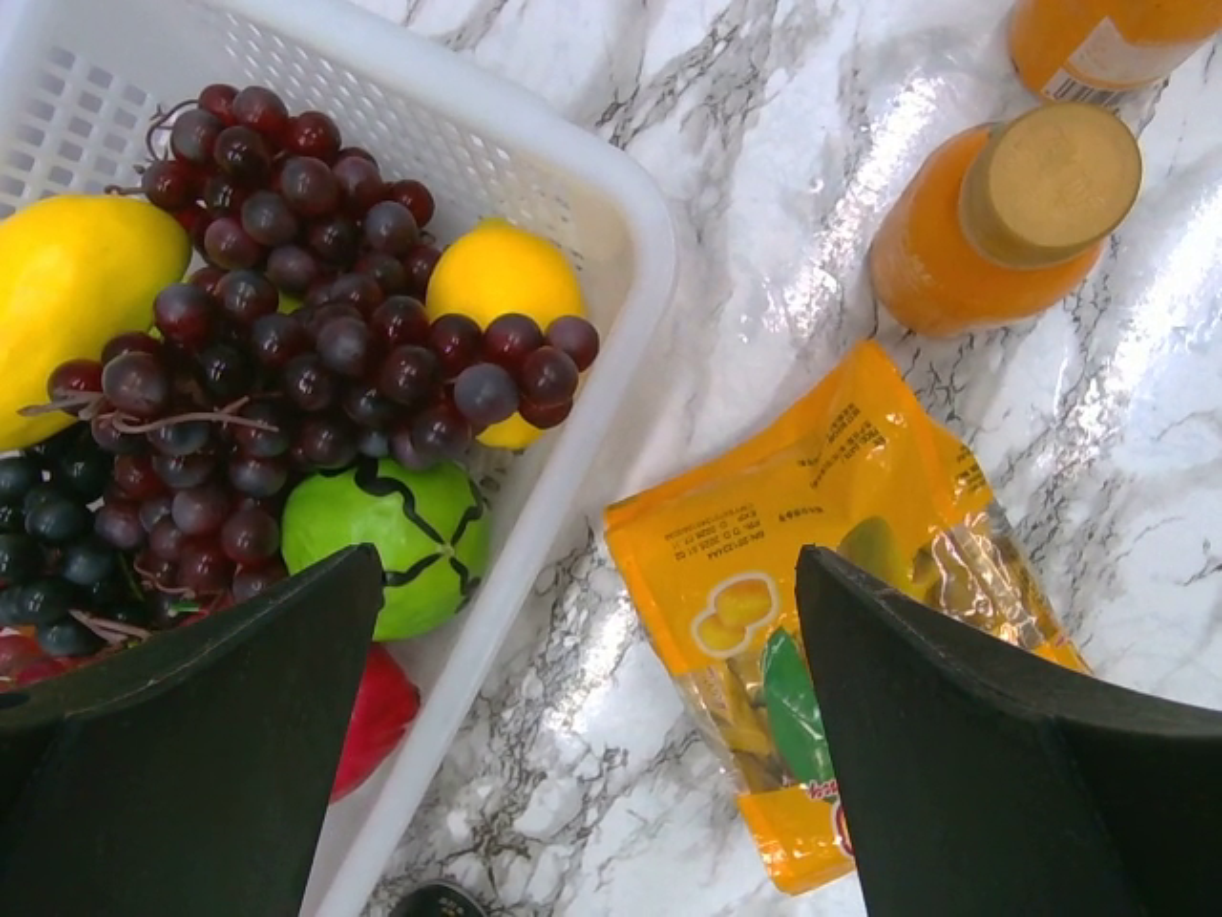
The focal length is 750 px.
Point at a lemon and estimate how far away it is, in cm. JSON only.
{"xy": [503, 268], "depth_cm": 27.1}
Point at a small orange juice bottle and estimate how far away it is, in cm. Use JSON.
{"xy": [1007, 214], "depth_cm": 19.5}
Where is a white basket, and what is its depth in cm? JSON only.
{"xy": [86, 65], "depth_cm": 28.3}
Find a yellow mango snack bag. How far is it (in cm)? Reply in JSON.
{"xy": [854, 472], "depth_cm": 25.5}
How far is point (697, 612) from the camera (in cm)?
26.4
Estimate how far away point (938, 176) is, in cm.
22.8
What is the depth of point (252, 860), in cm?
9.9
